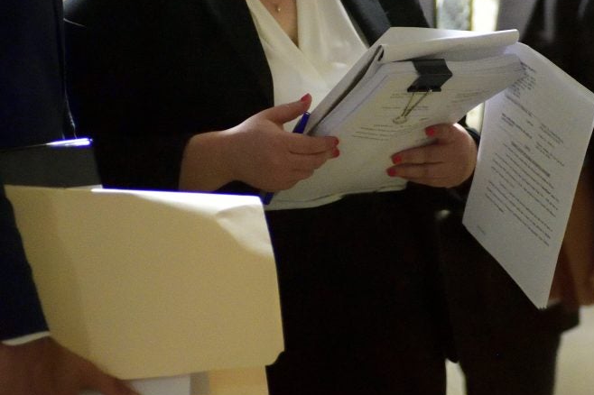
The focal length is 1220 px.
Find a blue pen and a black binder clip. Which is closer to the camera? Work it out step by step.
Blue pen: at (296, 131), depth ≈ 141.4 cm
Black binder clip: at (424, 84), depth ≈ 128.0 cm
Depths: 128.0 < 141.4
Closer to the camera: black binder clip
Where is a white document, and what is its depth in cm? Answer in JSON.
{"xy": [530, 171], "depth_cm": 147.1}
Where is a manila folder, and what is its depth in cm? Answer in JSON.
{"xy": [153, 278], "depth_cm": 118.7}
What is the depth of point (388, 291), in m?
1.591
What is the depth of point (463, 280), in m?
1.836
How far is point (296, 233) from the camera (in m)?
1.534
